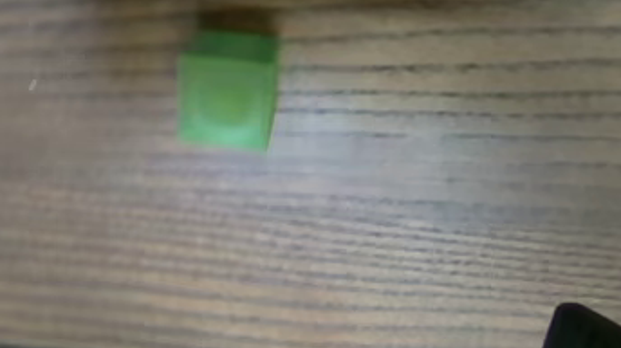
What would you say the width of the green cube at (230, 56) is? 26mm.
